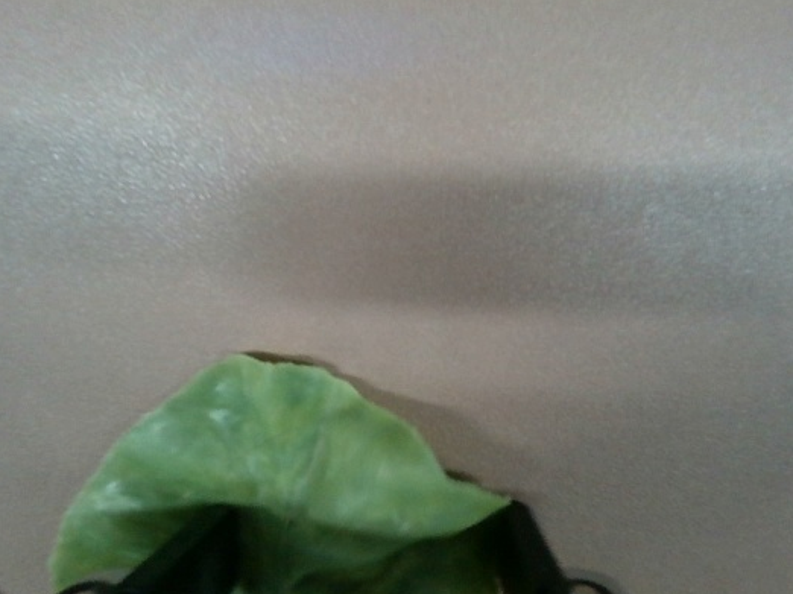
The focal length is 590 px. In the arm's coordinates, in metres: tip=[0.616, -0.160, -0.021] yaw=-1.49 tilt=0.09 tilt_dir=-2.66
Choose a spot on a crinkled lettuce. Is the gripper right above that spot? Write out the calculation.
Crinkled lettuce: at (292, 464)
Where the gripper would land: (365, 540)
Offset right in the picture ≈ -0.014 m
Offset up in the picture ≈ 0.036 m
Picture right, in the arm's axes = (cos(yaw), sin(yaw)) = (cos(-1.49), sin(-1.49)) = (0.081, -0.997)
Picture up, in the arm's axes = (-sin(yaw), cos(yaw)) = (0.997, 0.081)
Move = offset right × picture right + offset up × picture up = -0.014 × (0.081, -0.997) + 0.036 × (0.997, 0.081) = (0.035, 0.017) m
New position = tip + move = (0.616, -0.160) + (0.035, 0.017) = (0.651, -0.143) m
Length of the move = √(0.035² + 0.017²) = 0.039 m
Lined up (within 0.02 m)? 0.039 ≥ 0.02, so no
